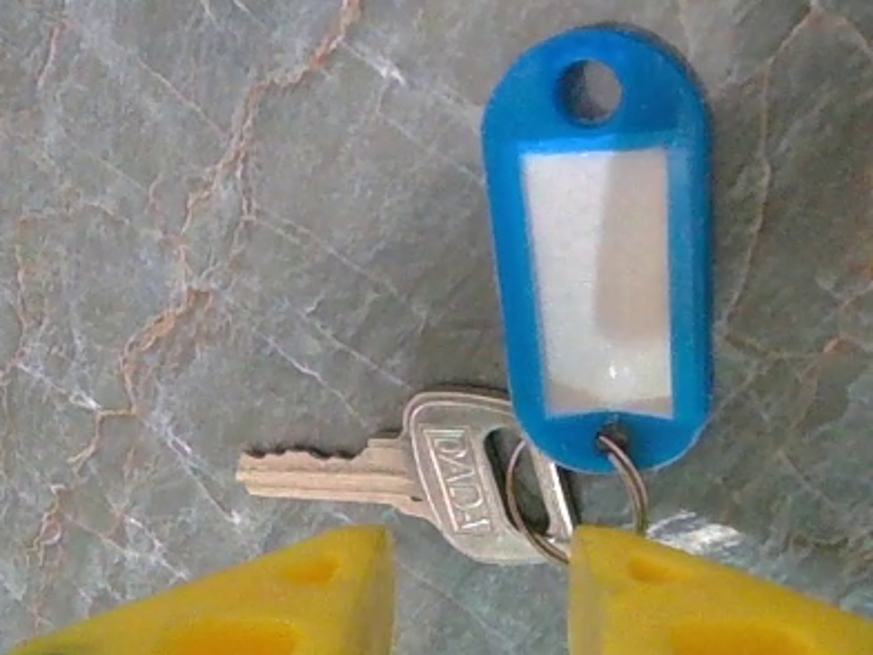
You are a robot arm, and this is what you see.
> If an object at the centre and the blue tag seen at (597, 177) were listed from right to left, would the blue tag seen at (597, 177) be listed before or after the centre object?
before
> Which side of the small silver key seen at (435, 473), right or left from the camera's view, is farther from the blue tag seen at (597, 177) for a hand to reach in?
left
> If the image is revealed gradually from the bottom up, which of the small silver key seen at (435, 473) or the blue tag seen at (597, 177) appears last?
the blue tag
